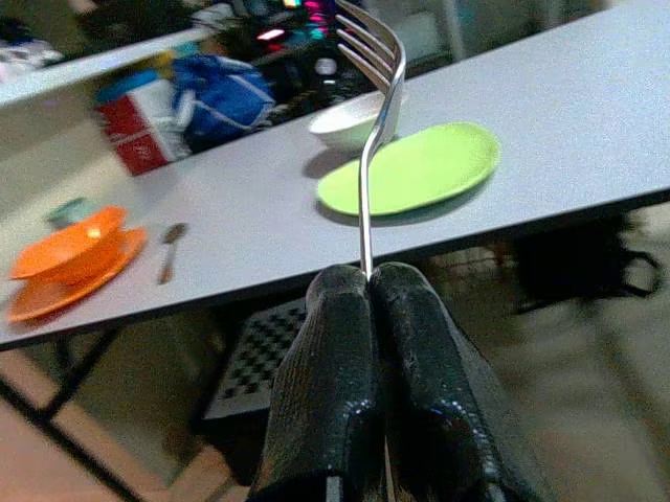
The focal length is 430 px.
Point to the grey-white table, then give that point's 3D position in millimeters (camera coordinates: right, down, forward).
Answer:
(585, 126), at (263, -127, 446)

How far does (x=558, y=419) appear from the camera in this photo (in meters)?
0.869

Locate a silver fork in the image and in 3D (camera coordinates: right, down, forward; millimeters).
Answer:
[364,199], at (9, -14, 127)

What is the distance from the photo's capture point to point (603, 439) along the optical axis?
82.5cm

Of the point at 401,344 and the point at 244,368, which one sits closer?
the point at 401,344

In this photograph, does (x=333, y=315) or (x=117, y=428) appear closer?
(x=333, y=315)

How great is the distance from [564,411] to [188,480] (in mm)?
918

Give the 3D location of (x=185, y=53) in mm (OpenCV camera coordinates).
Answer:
(-424, -544, 1192)

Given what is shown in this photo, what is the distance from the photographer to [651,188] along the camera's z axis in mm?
323

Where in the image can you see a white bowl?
(350, 122)

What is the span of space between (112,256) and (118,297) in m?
0.099

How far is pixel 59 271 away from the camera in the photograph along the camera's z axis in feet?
1.842

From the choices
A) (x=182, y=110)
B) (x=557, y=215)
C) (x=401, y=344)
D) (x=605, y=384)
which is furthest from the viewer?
(x=182, y=110)

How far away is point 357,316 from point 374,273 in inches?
1.06

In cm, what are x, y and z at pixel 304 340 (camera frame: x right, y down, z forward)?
(-0.5, 1.6, 7.0)

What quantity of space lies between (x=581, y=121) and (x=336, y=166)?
0.314 metres

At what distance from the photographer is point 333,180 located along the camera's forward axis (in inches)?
21.59

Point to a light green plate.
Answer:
[410,167]

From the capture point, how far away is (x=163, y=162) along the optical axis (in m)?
1.154

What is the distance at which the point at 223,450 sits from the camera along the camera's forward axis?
0.945 metres

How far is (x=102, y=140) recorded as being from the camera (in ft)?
3.683
